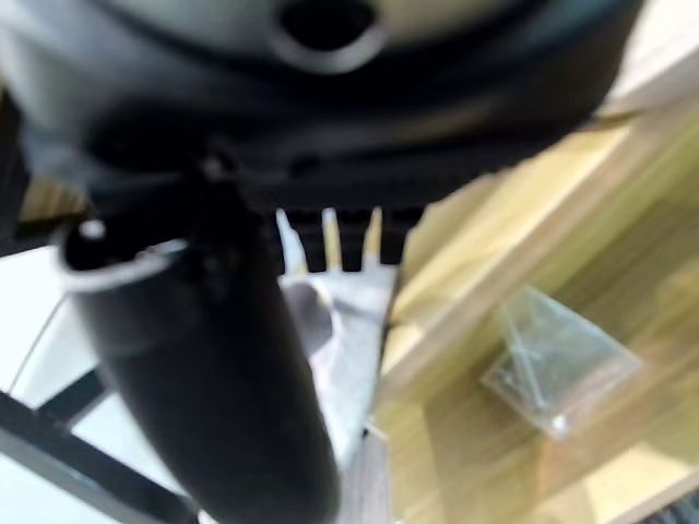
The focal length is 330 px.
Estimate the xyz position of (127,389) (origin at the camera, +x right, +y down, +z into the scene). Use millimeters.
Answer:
(-43, 23, 66)

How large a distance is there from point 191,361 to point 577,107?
3.08 inches

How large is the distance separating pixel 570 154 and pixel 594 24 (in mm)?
132

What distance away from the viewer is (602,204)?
5.80 inches

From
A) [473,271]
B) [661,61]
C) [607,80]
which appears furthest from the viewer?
[473,271]

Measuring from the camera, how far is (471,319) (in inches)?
7.10

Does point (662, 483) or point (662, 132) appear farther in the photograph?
point (662, 483)

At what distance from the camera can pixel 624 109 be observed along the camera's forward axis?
0.404 ft

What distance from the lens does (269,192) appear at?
63mm

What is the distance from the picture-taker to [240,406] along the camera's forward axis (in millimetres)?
68

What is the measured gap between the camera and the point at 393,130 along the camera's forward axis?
0.049 m

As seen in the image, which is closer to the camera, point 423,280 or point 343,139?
point 343,139

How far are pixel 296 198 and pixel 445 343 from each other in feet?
0.486

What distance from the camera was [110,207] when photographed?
6.0cm

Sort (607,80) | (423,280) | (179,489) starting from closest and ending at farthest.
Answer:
(607,80)
(179,489)
(423,280)

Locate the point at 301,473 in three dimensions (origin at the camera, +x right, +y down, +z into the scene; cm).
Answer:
(-1.1, 4.9, 8.1)

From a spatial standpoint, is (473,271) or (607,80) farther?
(473,271)

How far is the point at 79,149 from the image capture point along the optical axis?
5.3 cm

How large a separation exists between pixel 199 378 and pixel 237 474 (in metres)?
0.029

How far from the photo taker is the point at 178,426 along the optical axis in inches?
2.70

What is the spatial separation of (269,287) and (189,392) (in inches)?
1.00

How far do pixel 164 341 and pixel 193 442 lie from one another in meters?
0.027

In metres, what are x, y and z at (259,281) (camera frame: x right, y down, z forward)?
(-0.017, 0.002, 0.066)
